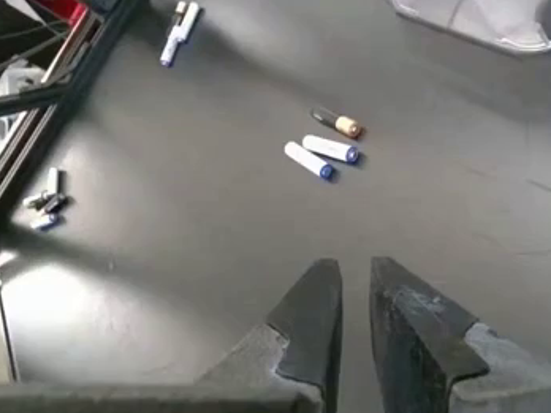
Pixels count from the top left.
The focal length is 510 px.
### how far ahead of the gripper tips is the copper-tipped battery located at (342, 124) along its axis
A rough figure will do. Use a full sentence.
Along where the gripper points, the separation between its tips and the copper-tipped battery located at (342, 124) is 0.24 meters.

